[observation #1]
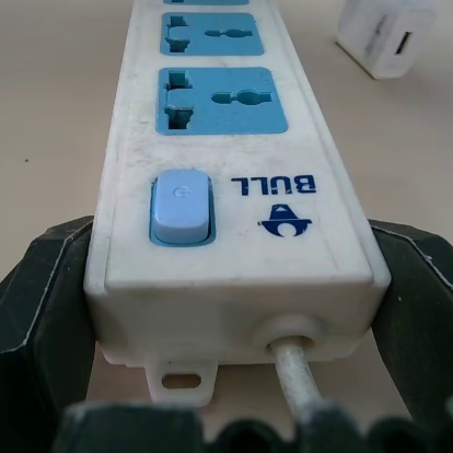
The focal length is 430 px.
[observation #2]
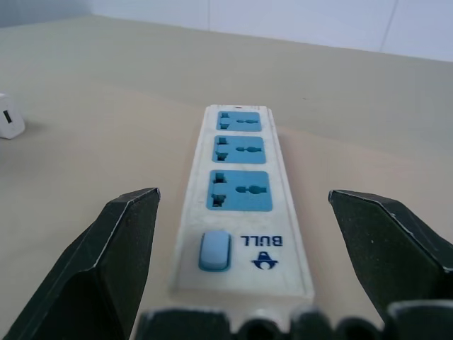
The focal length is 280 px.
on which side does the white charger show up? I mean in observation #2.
left
